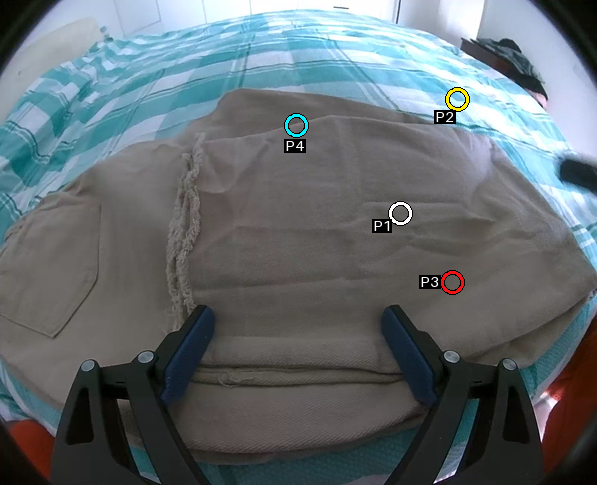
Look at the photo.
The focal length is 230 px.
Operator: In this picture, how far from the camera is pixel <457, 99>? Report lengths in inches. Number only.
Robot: 9.2
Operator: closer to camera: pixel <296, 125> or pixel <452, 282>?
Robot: pixel <452, 282>
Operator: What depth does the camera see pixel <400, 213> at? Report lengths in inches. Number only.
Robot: 4.7
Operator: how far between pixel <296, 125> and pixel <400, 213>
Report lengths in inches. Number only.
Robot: 4.2
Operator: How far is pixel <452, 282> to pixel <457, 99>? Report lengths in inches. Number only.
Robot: 12.4
